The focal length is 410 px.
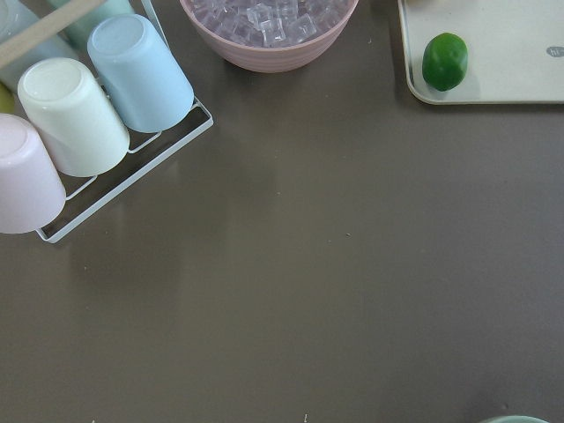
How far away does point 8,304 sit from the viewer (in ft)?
1.411

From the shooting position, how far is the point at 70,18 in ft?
1.066

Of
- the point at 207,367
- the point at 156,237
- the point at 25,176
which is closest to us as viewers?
the point at 25,176

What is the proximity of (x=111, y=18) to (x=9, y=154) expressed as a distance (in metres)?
0.138

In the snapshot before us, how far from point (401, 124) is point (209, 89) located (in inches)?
9.31

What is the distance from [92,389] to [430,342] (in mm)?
348

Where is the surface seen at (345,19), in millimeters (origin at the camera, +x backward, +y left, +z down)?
(-423, -65, -200)

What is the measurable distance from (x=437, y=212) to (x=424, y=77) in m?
0.164

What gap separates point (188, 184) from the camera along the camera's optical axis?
0.468 meters

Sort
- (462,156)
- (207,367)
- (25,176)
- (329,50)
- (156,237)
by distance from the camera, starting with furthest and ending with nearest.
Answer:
(329,50), (462,156), (156,237), (207,367), (25,176)

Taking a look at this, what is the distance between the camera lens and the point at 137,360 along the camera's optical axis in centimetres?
41.9

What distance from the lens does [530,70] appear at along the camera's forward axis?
0.515 metres

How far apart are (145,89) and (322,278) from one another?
0.838 feet

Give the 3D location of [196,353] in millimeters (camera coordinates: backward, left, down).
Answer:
(-421, 89, 144)

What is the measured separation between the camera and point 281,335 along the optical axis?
428mm

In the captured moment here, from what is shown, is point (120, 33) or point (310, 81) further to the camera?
point (310, 81)

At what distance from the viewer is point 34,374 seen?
41.3 cm

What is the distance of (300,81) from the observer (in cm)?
50.5

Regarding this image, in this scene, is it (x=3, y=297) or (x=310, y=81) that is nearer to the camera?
(x=3, y=297)

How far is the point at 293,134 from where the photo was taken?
48.7 centimetres

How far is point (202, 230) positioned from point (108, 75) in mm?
185

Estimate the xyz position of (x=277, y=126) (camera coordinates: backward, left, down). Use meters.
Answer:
(-0.489, 0.006, -0.104)

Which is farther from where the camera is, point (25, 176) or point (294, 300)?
point (294, 300)
